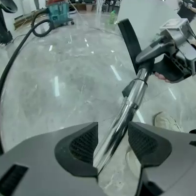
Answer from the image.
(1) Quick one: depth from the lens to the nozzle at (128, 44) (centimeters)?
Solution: Roughly 15.4 cm.
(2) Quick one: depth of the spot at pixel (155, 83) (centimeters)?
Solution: Roughly 36.4 cm.
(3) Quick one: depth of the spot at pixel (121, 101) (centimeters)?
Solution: Roughly 31.3 cm.
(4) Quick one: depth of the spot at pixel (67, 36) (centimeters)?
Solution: Roughly 54.5 cm.
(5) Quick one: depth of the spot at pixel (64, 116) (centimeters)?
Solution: Roughly 28.4 cm.
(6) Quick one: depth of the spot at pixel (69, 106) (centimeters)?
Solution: Roughly 29.9 cm.
